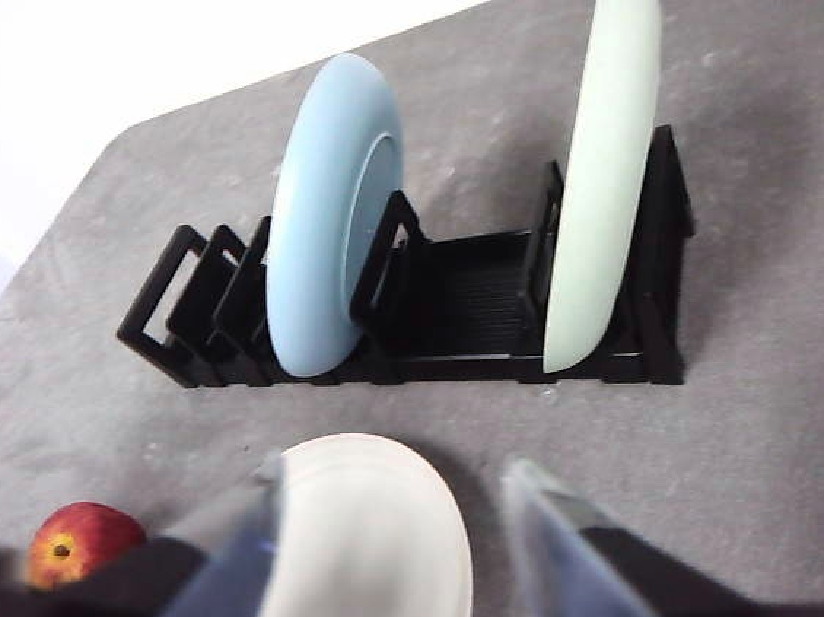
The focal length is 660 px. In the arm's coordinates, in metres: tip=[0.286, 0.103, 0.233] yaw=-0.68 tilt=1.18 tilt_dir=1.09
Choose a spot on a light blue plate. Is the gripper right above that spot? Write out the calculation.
Light blue plate: pixel (343, 164)
Spot straight below the gripper: below the picture
Gap right in the picture ≈ -0.051 m
Gap up in the picture ≈ 0.220 m
Picture right, in the arm's axes = (cos(yaw), sin(yaw)) = (cos(-0.68), sin(-0.68)) = (0.778, -0.629)
Picture up, in the arm's axes = (-sin(yaw), cos(yaw)) = (0.629, 0.778)
Move = gap right × picture right + gap up × picture up = -0.051 × (0.778, -0.629) + 0.220 × (0.629, 0.778) = (0.099, 0.203) m
New position = tip + move = (0.286, 0.103) + (0.099, 0.203) = (0.385, 0.306) m
Distance to move = √(0.099² + 0.203²) = 0.226 m
Lined up (within 0.02 m)? 0.226 ≥ 0.02, so no
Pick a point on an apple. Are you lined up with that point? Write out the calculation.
Apple: pixel (83, 536)
Spot straight below the gripper: below the picture
Gap right in the picture ≈ -0.299 m
Gap up in the picture ≈ 0.131 m
Picture right, in the arm's axes = (cos(yaw), sin(yaw)) = (cos(-0.68), sin(-0.68)) = (0.778, -0.629)
Picture up, in the arm's axes = (-sin(yaw), cos(yaw)) = (0.629, 0.778)
Move = gap right × picture right + gap up × picture up = -0.299 × (0.778, -0.629) + 0.131 × (0.629, 0.778) = (-0.150, 0.290) m
New position = tip + move = (0.286, 0.103) + (-0.150, 0.290) = (0.136, 0.393) m
Distance to move = √((-0.150)² + 0.290²) = 0.326 m
Lined up (within 0.02 m)? 0.326 ≥ 0.02, so no
